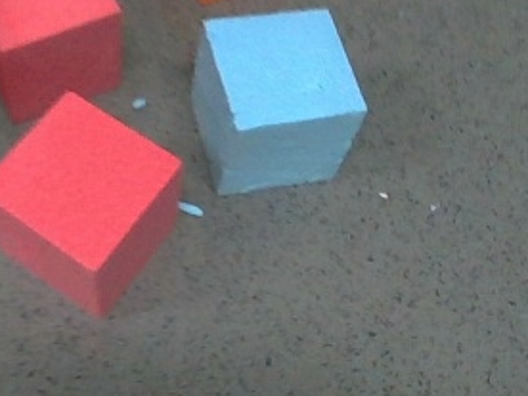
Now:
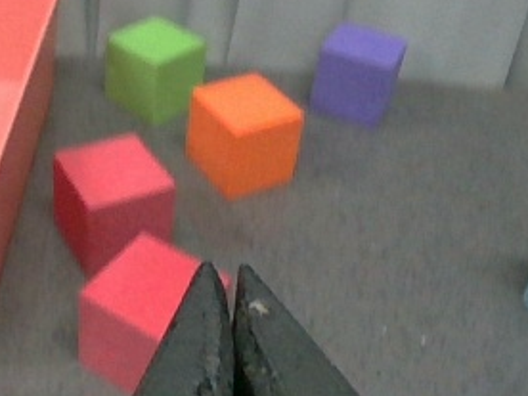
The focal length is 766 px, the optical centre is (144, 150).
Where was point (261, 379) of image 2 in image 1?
on the gripper
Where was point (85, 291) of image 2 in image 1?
out of view
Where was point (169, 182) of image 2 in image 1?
[109, 7]
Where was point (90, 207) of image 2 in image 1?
[3, 49]
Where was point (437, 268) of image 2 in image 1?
[463, 103]
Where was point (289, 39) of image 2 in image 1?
out of view
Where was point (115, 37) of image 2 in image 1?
out of view
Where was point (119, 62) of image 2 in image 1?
out of view
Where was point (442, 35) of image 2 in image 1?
out of view
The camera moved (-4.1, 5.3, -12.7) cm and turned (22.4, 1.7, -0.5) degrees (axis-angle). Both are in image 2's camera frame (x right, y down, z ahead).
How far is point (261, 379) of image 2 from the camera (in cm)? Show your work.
In image 1: it moves with the camera, so can't triangulate
Depth by eye ≈ 7.8 cm
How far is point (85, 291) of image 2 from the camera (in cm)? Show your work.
In image 1: out of view, so can't triangulate
Depth by eye ≈ 39.6 cm
